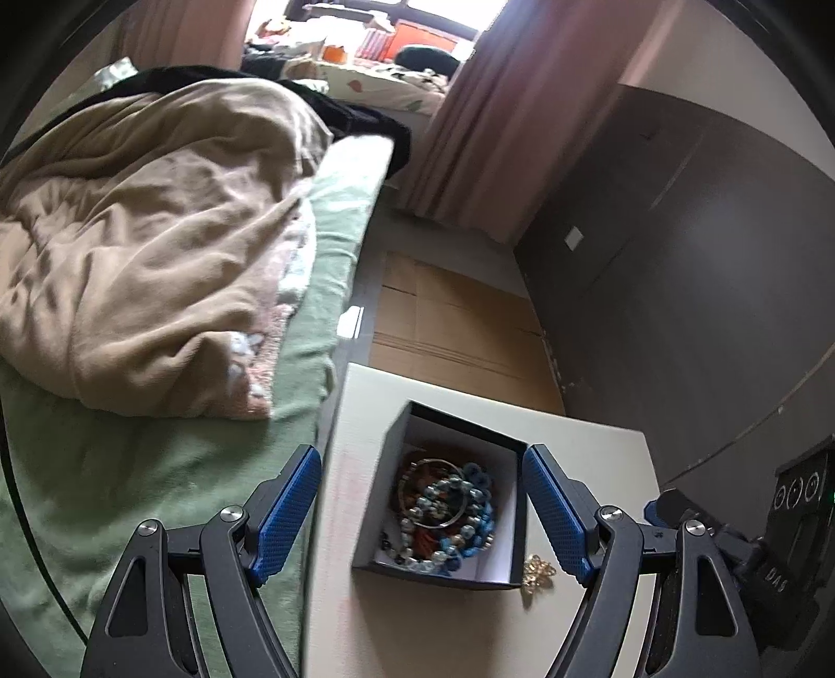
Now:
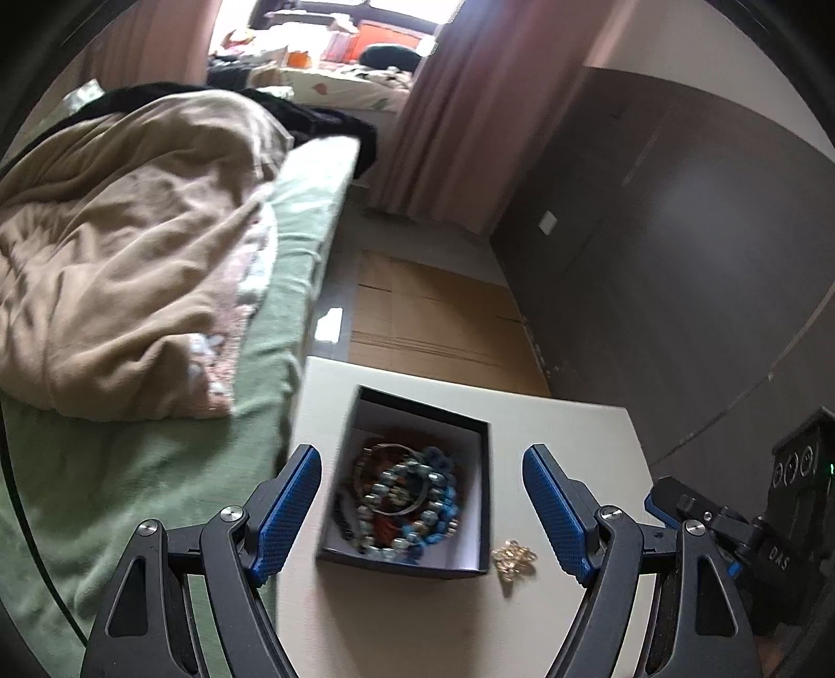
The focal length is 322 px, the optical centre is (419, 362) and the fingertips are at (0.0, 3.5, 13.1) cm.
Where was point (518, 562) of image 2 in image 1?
[539, 576]
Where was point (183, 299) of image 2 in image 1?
[221, 294]
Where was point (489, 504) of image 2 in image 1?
[524, 521]
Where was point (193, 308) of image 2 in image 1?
[233, 304]
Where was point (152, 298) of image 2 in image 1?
[190, 290]
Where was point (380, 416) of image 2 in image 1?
[427, 431]
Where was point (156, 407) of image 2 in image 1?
[190, 404]
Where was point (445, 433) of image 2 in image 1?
[483, 450]
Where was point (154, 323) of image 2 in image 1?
[192, 317]
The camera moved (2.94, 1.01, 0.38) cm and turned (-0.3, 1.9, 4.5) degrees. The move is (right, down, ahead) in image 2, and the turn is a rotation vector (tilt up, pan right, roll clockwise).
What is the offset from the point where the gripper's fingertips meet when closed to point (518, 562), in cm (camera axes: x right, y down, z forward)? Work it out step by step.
Same point in image 1: (539, 576)
Lens distortion: too large to triangulate
Depth by eye ≈ 22.5 cm
Right of the camera ≈ 8.3 cm
Down from the camera ≈ 16.9 cm
From the fingertips = (right, down, depth) - fingertips = (8.3, 16.9, 22.5) - (0.0, 3.5, 13.1) = (8.3, 13.4, 9.4) cm
Would the fingertips close on that exact spot? no
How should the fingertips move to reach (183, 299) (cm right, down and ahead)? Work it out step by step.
Same point in image 1: (221, 294)
Lens distortion: too large to triangulate
Depth by eye ≈ 23.5 cm
Right of the camera ≈ -21.9 cm
Down from the camera ≈ -5.9 cm
From the fingertips = (right, down, depth) - fingertips = (-21.9, -5.9, 23.5) - (0.0, 3.5, 13.1) = (-21.9, -9.4, 10.4) cm
Would the fingertips close on that exact spot? no
